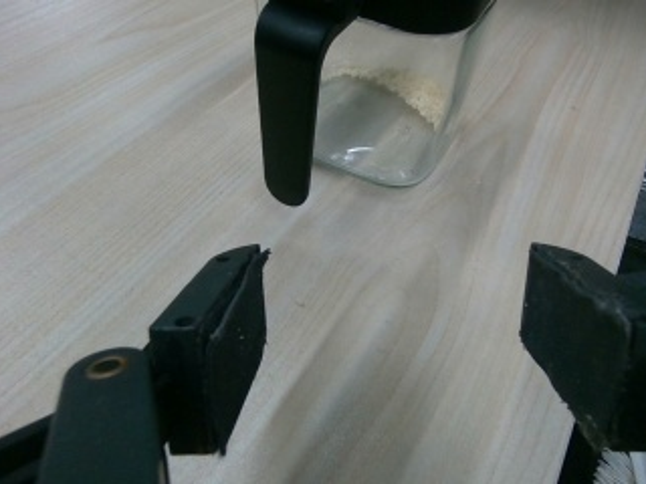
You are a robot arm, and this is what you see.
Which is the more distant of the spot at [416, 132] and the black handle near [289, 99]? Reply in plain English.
Out of the spot at [416, 132] and the black handle near [289, 99], the one further from the camera is the spot at [416, 132].
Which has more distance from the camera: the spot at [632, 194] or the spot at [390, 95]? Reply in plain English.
Of the spot at [390, 95] and the spot at [632, 194], the more remote from the camera is the spot at [390, 95].
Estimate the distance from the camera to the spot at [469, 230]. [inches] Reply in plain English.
The camera sees the spot at [469, 230] at a depth of 6.4 in.
